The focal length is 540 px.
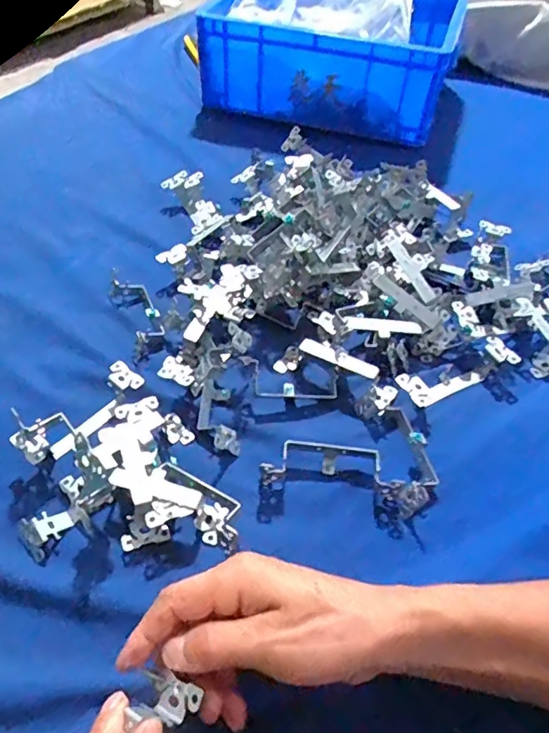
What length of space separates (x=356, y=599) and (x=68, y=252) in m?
0.466

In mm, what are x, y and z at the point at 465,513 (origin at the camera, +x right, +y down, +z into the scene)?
(146, 113, 425)

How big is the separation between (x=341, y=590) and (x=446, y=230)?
0.455m

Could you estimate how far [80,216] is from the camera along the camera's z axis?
0.627 metres

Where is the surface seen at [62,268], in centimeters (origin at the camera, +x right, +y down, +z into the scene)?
(-22.6, -10.5, 57.0)

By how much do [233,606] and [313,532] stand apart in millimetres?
120

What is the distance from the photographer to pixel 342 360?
47.2 cm

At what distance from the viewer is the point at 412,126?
2.424 ft

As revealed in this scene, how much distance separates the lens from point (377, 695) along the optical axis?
332mm

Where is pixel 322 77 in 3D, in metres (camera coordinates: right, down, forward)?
(0.063, -0.381, 0.714)

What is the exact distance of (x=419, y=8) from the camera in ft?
2.643

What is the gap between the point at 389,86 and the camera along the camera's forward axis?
27.47 inches

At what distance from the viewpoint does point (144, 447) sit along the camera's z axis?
0.406m

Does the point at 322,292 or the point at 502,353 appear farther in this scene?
the point at 322,292

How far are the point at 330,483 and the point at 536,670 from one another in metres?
0.173

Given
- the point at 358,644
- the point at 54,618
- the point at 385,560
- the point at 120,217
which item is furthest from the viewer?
the point at 120,217

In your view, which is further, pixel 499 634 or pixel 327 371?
pixel 327 371

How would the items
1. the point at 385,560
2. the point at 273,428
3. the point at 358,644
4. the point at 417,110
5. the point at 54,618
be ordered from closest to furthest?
the point at 358,644 < the point at 54,618 < the point at 385,560 < the point at 273,428 < the point at 417,110

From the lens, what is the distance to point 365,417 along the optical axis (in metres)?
0.464

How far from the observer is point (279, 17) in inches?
29.19

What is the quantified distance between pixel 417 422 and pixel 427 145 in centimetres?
48.3

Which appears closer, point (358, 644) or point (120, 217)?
point (358, 644)

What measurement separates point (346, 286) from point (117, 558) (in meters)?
0.323
